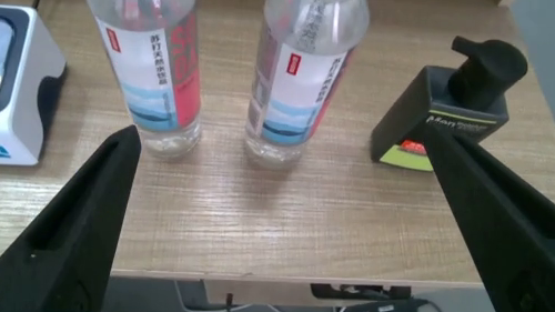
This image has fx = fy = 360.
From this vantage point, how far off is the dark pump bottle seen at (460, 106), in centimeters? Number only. 25.8
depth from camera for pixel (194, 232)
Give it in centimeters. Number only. 28.9
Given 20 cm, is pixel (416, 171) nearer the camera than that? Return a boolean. False
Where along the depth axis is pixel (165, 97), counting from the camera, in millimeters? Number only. 233
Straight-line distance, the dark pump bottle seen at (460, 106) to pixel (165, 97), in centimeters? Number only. 20.2
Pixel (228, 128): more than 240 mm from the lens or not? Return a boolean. True
